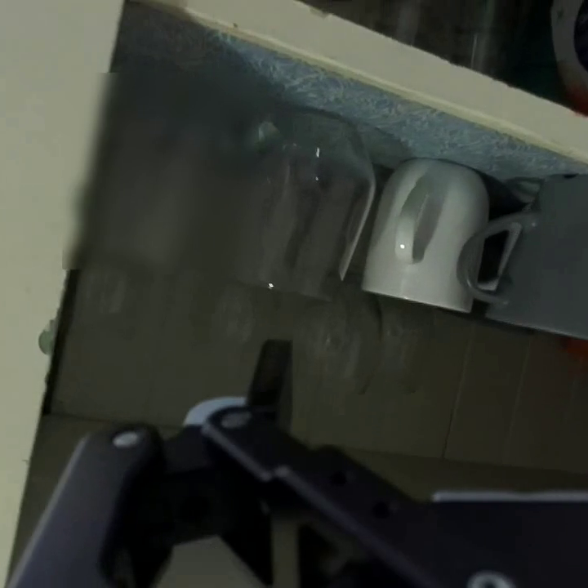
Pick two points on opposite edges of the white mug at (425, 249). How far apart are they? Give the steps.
Real size ≈ 9.9 cm
Edges: (414, 301), (445, 162)
Size in pixels = √((445 − 414)² + (301 − 162)²) = 142 px
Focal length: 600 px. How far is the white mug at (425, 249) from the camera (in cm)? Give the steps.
Depth = focal length × real size / size in pixels = 600 × 9.9 / 142 = 41.8 cm
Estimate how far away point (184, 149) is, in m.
0.367
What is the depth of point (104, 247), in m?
0.366
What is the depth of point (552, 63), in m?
0.560
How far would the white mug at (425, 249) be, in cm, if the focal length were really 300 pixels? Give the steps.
Depth = focal length × real size / size in pixels = 300 × 9.9 / 142 = 20.9 cm
